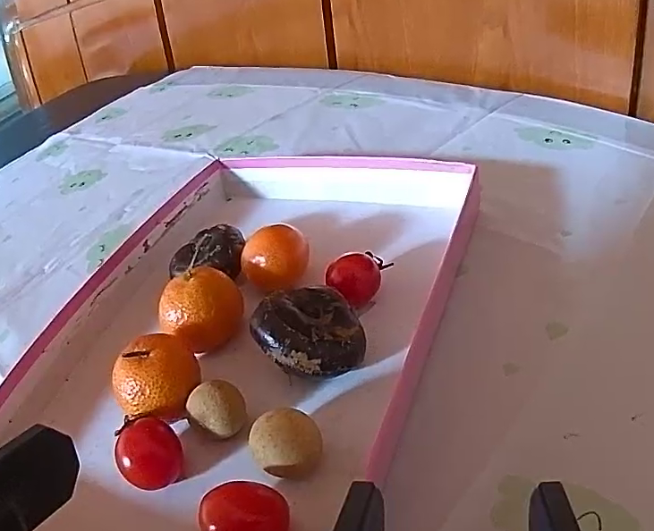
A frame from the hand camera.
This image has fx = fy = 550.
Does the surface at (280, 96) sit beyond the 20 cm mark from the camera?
Yep.

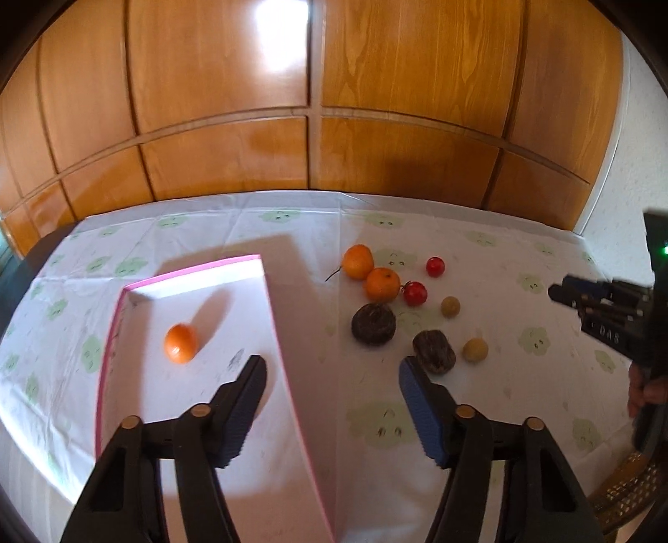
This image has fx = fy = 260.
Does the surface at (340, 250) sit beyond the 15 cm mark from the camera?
Yep.

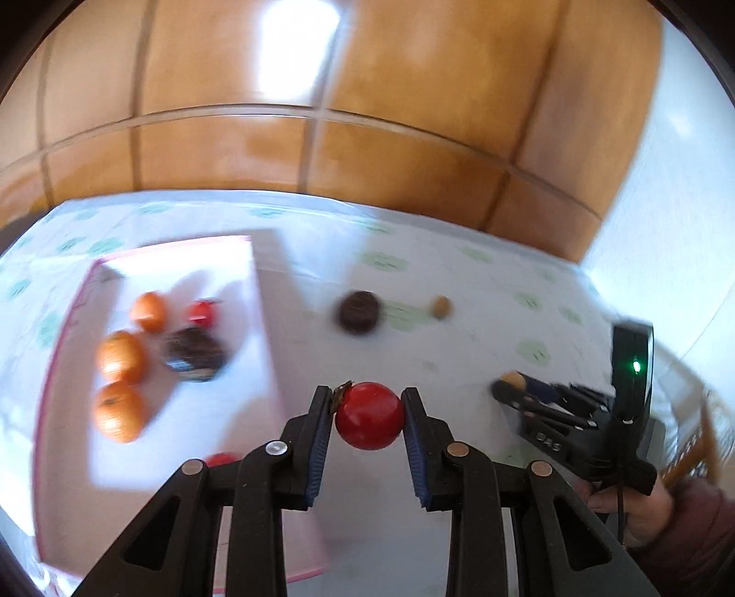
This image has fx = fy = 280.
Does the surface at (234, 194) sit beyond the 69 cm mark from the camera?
Nope.

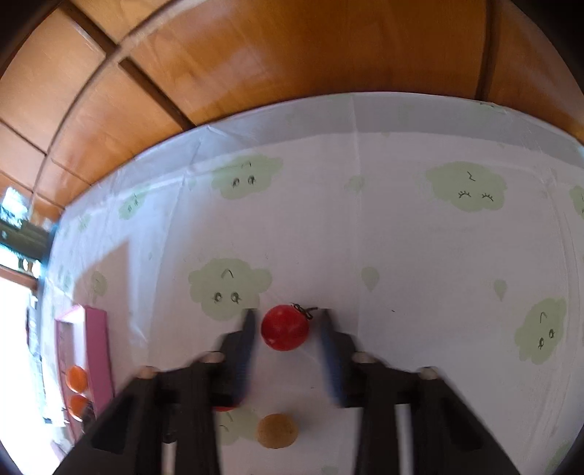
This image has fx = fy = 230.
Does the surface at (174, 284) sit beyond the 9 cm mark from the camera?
Yep.

